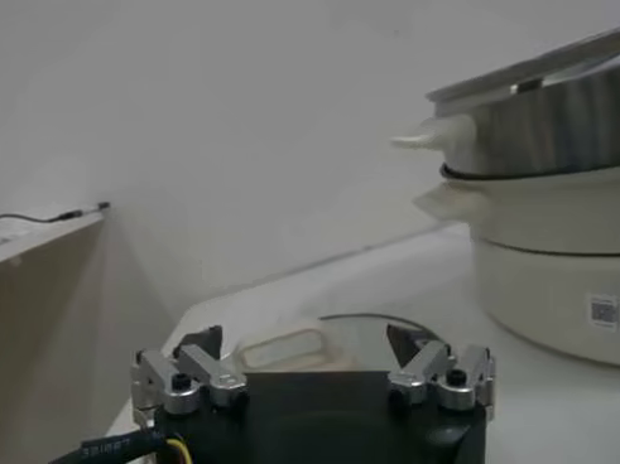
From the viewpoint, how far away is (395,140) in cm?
36.2

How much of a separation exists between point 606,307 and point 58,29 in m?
0.78

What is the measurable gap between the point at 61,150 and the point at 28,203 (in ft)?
0.39

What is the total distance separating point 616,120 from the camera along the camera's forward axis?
0.24 metres

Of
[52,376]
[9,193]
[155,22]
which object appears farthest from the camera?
[52,376]

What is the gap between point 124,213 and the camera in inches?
27.77

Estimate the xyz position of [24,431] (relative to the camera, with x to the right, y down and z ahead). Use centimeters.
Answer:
(-58.7, 41.1, 80.6)

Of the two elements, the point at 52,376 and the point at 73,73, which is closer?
the point at 73,73

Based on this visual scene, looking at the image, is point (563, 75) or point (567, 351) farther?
point (567, 351)

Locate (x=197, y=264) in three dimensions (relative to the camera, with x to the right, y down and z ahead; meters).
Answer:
(-0.201, 0.057, 0.728)

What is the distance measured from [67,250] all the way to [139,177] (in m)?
0.20

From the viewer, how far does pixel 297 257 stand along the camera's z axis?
0.73m

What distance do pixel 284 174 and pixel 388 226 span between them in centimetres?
19.7

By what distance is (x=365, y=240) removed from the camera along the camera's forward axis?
28.42 inches

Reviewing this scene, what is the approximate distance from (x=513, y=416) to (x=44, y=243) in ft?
1.90

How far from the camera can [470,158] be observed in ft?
1.07

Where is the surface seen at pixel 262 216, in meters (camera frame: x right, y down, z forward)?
(-0.083, -0.027, 0.709)

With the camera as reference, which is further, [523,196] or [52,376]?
[52,376]

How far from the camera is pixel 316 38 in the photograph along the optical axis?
0.64 m

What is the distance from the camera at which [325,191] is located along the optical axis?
0.70 m

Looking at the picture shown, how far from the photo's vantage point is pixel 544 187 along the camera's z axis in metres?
0.28

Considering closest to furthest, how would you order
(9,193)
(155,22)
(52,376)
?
(155,22)
(9,193)
(52,376)

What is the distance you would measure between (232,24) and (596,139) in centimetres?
55.2
